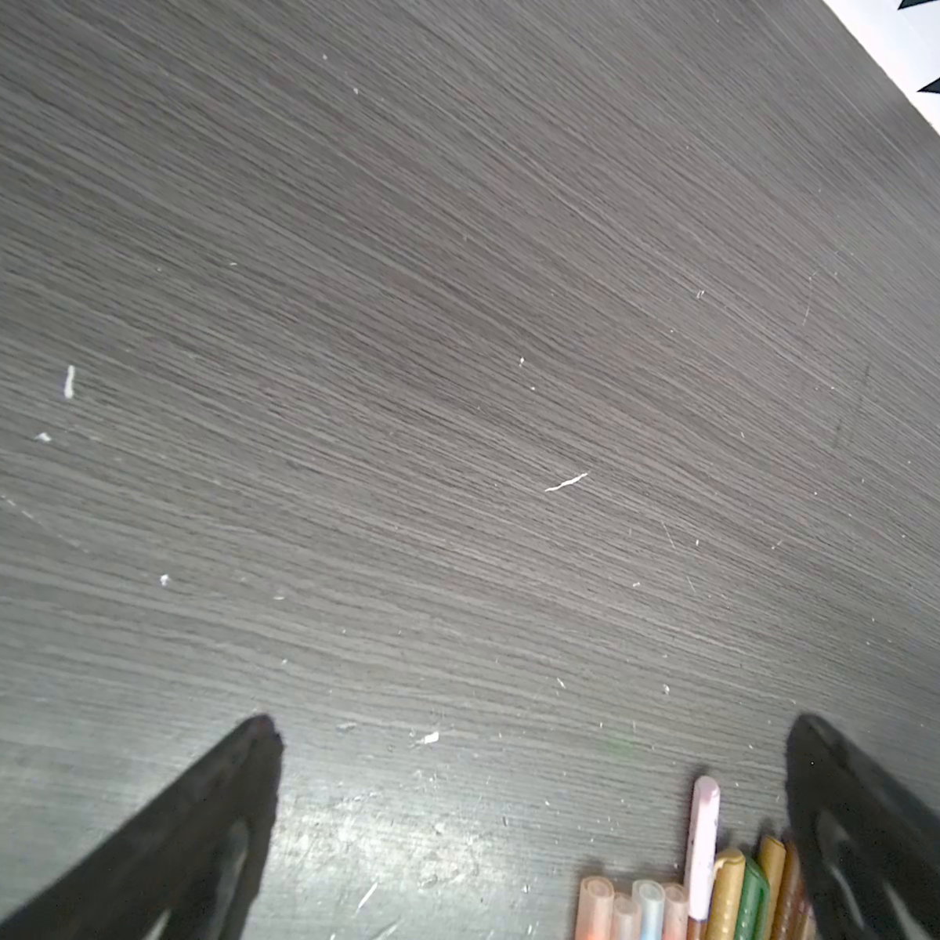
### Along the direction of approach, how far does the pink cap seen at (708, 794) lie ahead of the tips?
10.1 centimeters.

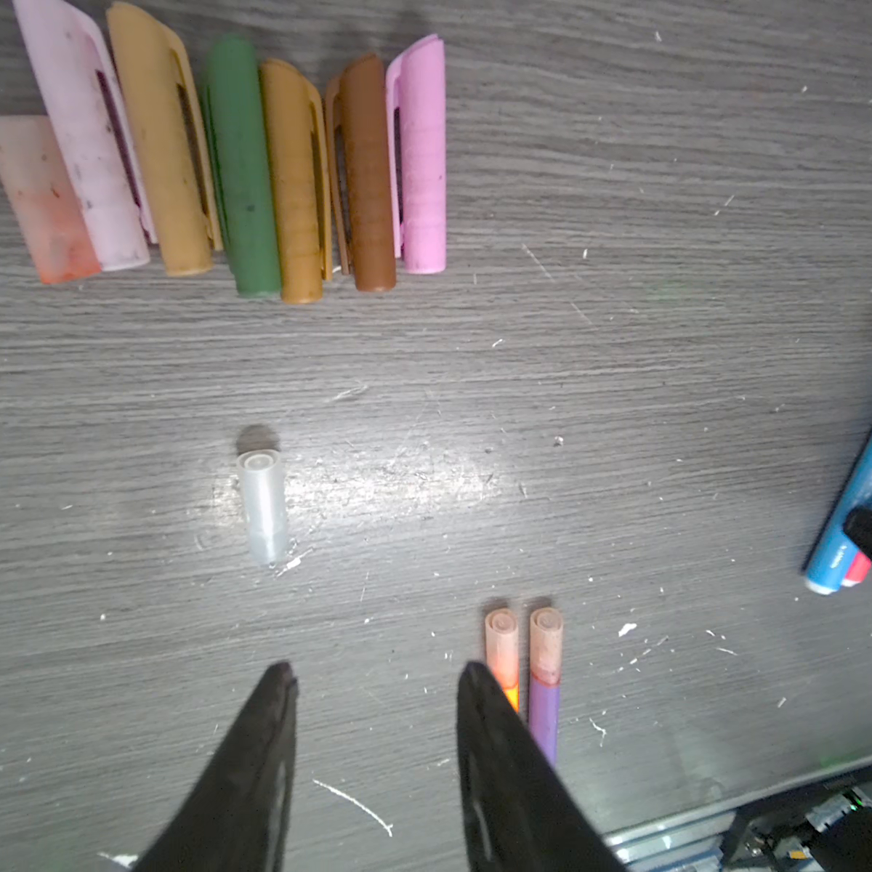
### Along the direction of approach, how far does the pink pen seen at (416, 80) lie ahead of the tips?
9.6 centimeters.

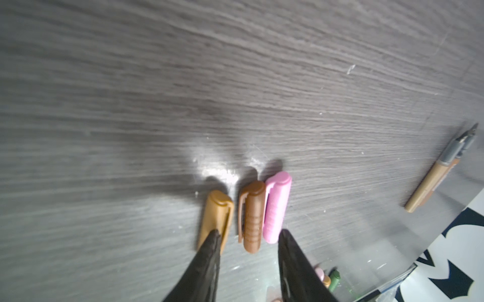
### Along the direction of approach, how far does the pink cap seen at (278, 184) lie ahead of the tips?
2.4 centimeters.

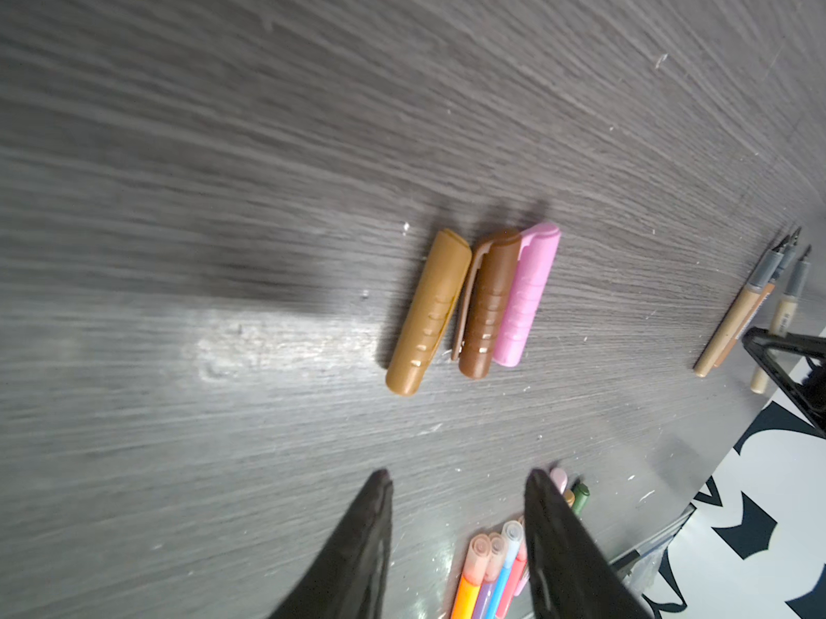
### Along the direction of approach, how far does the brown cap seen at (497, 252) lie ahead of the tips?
5.3 centimeters.

